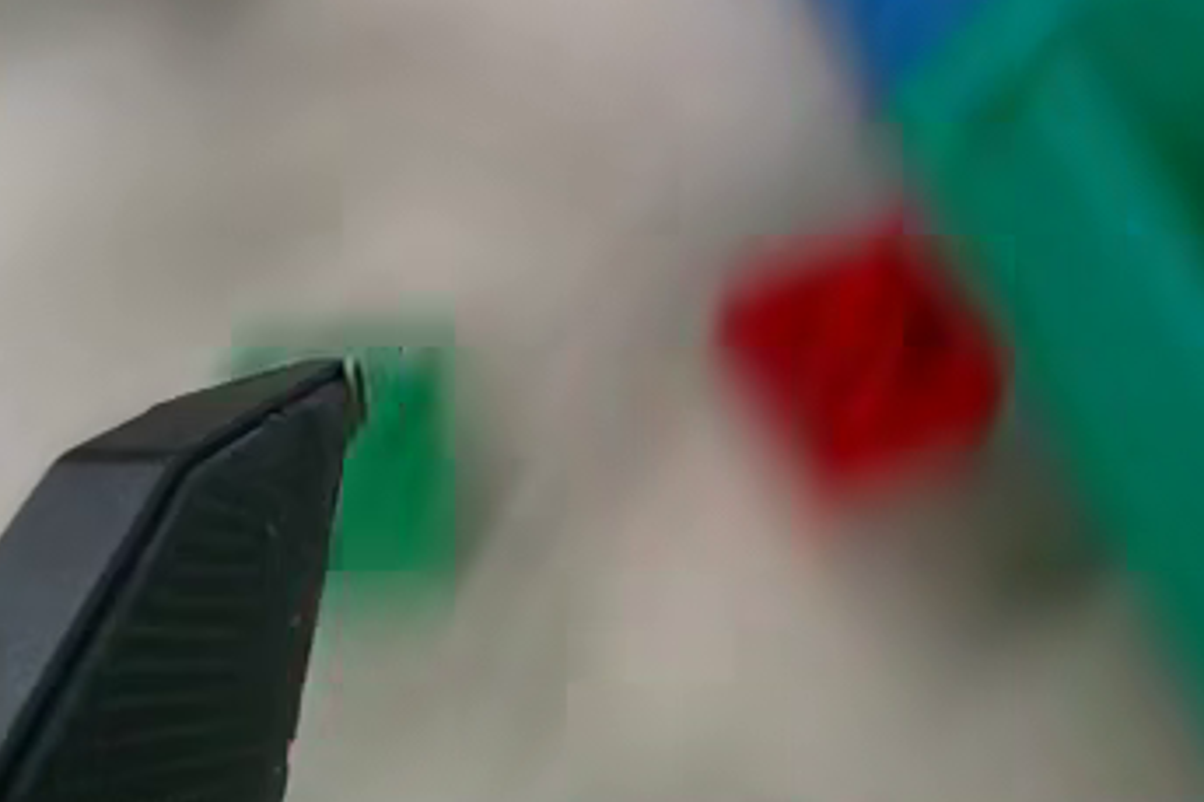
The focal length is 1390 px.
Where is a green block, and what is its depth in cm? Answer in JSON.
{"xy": [397, 481], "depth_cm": 20.0}
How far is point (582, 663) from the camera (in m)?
0.20
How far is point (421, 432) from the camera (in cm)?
20.4
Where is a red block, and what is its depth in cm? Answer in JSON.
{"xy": [855, 344], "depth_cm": 21.6}
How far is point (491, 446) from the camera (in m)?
0.23
